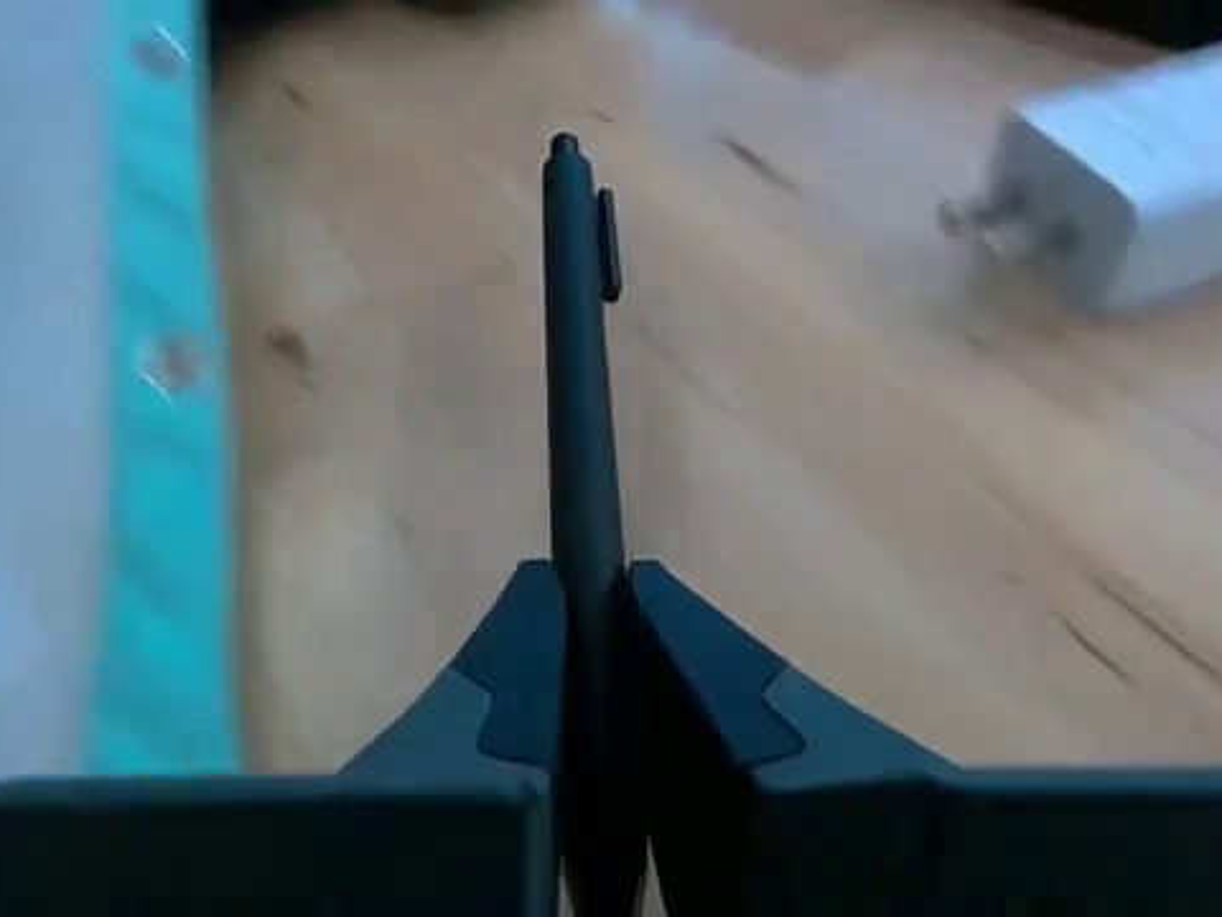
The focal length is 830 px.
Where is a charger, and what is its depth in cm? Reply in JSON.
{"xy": [1159, 182], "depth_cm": 12.7}
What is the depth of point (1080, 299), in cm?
14.3
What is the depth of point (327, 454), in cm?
16.4
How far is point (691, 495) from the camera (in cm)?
13.7
